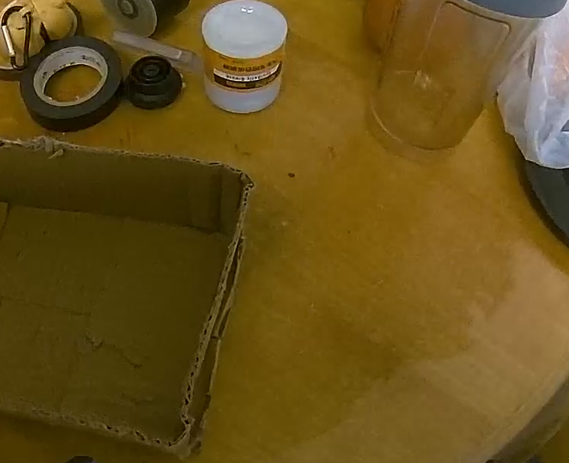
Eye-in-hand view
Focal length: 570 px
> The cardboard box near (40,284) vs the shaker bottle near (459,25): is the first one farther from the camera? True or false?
true
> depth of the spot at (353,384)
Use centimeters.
31 centimeters
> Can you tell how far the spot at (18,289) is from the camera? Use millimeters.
316 millimeters
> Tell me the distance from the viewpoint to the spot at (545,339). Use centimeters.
34 centimeters
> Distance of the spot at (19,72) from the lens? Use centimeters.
39 centimeters
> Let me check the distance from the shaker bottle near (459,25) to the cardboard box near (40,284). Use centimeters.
27 centimeters
